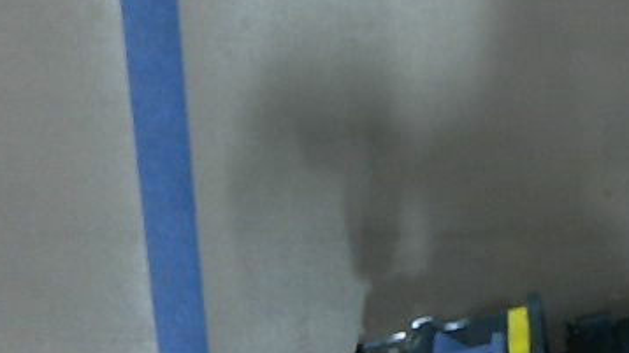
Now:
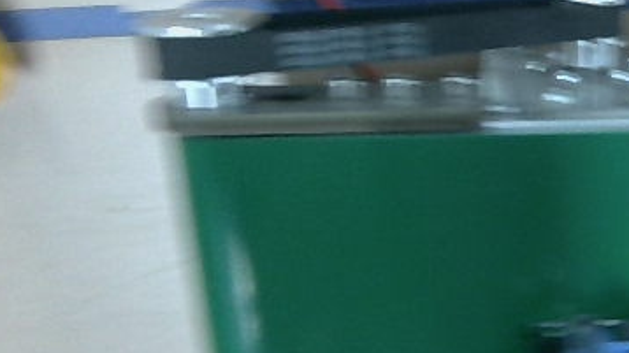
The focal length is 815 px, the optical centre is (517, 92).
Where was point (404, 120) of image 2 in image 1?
out of view
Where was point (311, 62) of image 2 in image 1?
out of view
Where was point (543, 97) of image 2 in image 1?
out of view
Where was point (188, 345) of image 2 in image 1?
out of view
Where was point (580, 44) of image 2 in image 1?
out of view
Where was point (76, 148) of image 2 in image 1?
out of view
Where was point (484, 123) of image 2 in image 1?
out of view
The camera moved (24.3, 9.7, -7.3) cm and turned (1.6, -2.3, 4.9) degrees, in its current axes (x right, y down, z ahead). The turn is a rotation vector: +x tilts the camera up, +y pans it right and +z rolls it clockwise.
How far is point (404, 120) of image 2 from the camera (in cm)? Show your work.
In image 1: out of view, so can't triangulate
Estimated depth ~ 19.7 cm
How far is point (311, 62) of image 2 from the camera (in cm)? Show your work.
In image 1: out of view, so can't triangulate
Estimated depth ~ 20.1 cm
